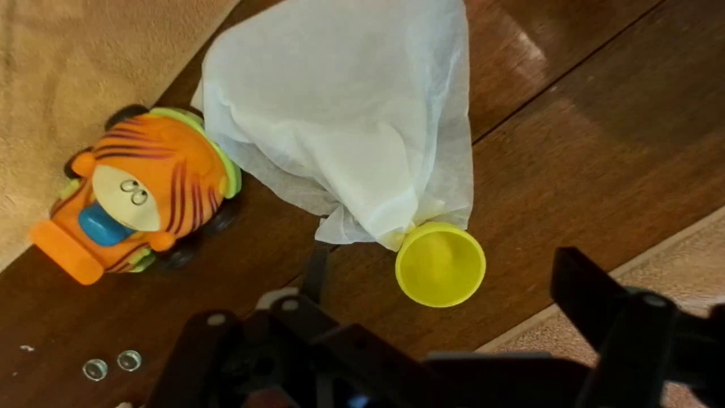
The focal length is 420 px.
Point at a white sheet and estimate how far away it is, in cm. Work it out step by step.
Pixel: (339, 102)
Edges: (204, 125), (469, 125)
Size in pixels = 469 - 204 = 265 px
Physical size ≈ 17.5 cm
Depth = focal length × physical size / size in pixels = 420 × 17.5 / 265 = 27.7 cm
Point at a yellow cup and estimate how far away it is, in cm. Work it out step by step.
Pixel: (440, 272)
Edges: (427, 306), (454, 225)
Size in pixels = √((454 - 427)² + (306 - 225)²) = 85 px
Physical size ≈ 6.0 cm
Depth = focal length × physical size / size in pixels = 420 × 6.0 / 85 = 29.6 cm
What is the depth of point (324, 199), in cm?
30.1
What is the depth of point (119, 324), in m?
0.35
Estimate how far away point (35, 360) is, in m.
0.36
